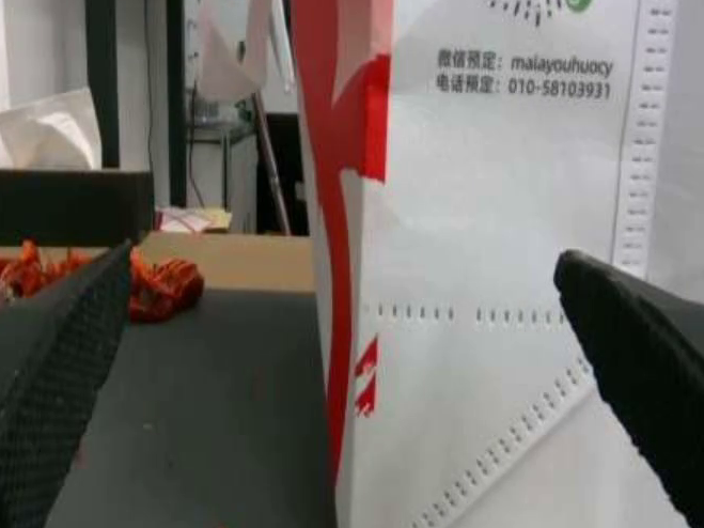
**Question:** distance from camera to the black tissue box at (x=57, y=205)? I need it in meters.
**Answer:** Around 0.657 meters.

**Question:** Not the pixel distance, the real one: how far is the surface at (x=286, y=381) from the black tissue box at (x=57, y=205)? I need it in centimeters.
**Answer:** About 46.0 centimeters, straight-line.

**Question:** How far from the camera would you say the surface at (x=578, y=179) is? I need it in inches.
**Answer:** The depth is 7.1 inches.

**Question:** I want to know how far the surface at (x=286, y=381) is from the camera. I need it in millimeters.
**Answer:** It's roughly 379 millimeters from the lens.

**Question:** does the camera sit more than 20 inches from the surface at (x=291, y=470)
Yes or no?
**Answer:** no

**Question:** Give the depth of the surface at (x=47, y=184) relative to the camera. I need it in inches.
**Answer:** 25.6 inches.

